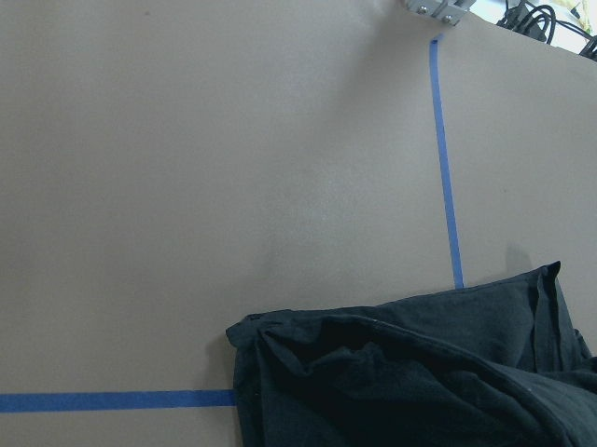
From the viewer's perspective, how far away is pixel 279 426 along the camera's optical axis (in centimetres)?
27.9

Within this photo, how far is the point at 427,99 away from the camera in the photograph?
42.9 cm

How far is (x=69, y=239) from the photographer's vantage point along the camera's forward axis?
0.898 feet

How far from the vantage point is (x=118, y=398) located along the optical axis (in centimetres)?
25.9

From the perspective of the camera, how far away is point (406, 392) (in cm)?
26.2

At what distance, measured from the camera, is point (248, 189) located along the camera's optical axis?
0.329 m

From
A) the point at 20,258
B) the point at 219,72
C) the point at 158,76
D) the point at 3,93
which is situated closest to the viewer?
the point at 20,258

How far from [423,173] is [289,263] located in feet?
0.532

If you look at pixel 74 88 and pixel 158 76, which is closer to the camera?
pixel 74 88

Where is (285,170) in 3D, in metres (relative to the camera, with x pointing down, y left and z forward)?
(-0.044, 0.010, 0.346)

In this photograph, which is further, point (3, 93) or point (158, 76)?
point (158, 76)

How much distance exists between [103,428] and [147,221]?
130 millimetres

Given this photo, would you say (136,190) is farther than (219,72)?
No

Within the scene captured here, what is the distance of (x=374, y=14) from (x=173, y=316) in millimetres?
349

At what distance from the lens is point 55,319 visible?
0.259 metres

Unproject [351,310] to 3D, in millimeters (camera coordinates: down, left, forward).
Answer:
(64, -39, 327)

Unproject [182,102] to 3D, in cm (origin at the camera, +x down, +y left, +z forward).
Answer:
(-9.4, 8.9, 33.0)

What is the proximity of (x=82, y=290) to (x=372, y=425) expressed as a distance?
20.2cm

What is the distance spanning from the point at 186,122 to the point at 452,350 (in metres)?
0.243

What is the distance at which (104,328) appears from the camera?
267mm

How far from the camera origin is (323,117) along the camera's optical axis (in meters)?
0.375

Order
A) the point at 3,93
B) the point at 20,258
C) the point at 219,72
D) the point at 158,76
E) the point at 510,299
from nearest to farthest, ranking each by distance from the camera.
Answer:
the point at 20,258 → the point at 3,93 → the point at 158,76 → the point at 219,72 → the point at 510,299
